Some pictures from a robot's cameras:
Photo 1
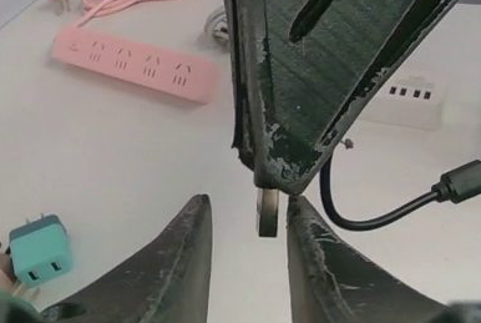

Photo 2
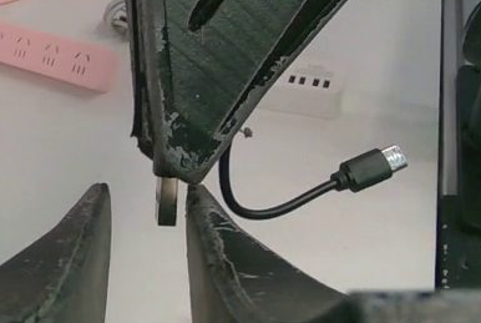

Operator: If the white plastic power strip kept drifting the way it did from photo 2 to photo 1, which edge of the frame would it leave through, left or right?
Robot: Right
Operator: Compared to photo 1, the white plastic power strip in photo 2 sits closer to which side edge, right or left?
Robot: Left
